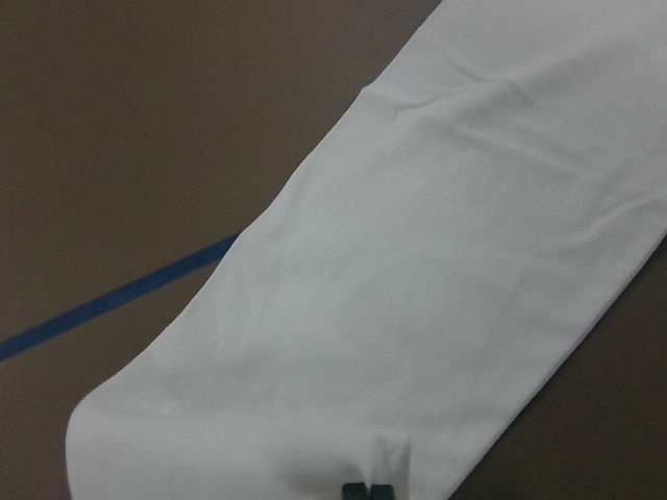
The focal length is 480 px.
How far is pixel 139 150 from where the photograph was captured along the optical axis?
29.0 cm

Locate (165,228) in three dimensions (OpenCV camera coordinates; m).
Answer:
(-0.092, -0.013, 0.265)

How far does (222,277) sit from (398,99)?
0.15 m

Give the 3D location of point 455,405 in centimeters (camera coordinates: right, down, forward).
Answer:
(5.4, 6.8, 21.6)

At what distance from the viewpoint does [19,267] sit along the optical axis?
25.7 cm

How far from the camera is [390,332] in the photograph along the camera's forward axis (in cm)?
23.2

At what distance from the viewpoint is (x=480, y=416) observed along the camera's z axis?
0.21 meters

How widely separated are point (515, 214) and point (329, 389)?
134mm

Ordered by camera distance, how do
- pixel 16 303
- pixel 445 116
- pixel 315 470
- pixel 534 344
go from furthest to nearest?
pixel 445 116 → pixel 16 303 → pixel 534 344 → pixel 315 470

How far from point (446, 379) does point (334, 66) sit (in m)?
0.21

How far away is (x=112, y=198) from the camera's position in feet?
0.90

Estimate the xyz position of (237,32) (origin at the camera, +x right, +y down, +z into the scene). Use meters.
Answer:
(-0.067, -0.151, 0.333)

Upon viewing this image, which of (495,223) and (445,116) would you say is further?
(445,116)

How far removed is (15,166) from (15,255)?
0.06m

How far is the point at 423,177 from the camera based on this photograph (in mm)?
271

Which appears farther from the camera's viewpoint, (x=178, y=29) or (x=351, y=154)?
(x=178, y=29)

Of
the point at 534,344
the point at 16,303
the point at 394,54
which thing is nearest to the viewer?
the point at 534,344

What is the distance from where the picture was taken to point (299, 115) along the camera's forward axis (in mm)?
298

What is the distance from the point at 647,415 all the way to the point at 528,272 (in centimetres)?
7.9

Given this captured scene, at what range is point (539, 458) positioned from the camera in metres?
0.20

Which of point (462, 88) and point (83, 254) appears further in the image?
point (462, 88)

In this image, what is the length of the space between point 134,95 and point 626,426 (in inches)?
12.81

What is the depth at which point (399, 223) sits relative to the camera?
259mm
